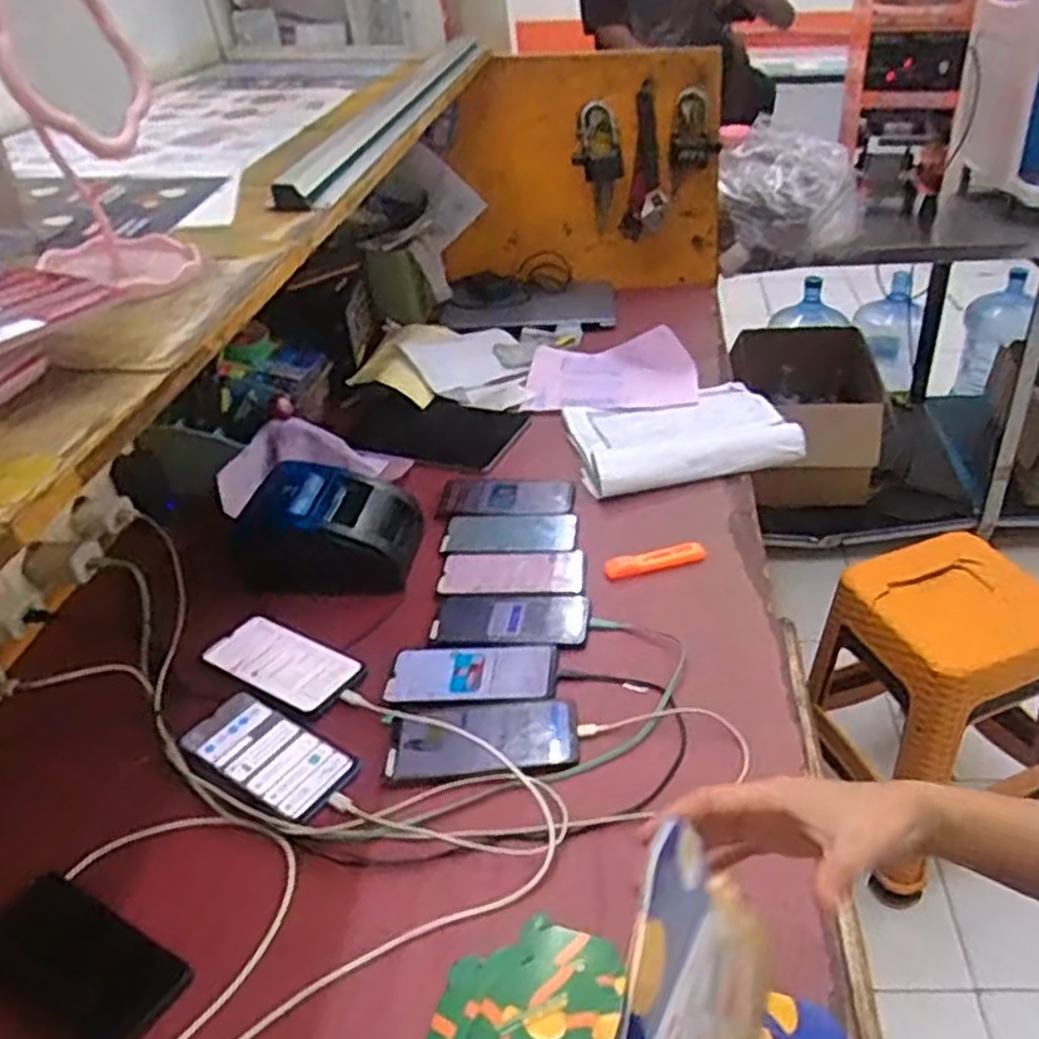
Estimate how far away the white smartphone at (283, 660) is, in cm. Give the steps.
Edge pixels: (220, 638), (341, 693)
Physical span parallel to the image plane ≈ 13.3 cm
Span in the image = √((341 - 220)² + (693 - 638)²) = 133 px
Focal length ≈ 850 px
Depth = focal length · physical span / span in the image = 850 · 13.3 / 133 = 85.0 cm
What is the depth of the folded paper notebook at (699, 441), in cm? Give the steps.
Edge pixels: (579, 461), (800, 427)
Physical span parallel to the image plane ≈ 31.9 cm
Span in the image = √((800 - 579)² + (461 - 427)²) = 224 px
Depth = focal length · physical span / span in the image = 850 · 31.9 / 224 = 121.0 cm
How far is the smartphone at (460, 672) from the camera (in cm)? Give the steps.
Edge pixels: (387, 681), (557, 674)
Physical span parallel to the image plane ≈ 16.9 cm
Span in the image = √((557 - 387)² + (681 - 674)²) = 170 px
Depth = focal length · physical span / span in the image = 850 · 16.9 / 170 = 84.5 cm
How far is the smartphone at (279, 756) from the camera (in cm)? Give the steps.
Edge pixels: (201, 721), (328, 800)
Physical span parallel to the image plane ≈ 13.6 cm
Span in the image = √((328 - 201)² + (800 - 721)²) = 150 px
Depth = focal length · physical span / span in the image = 850 · 13.6 / 150 = 77.1 cm
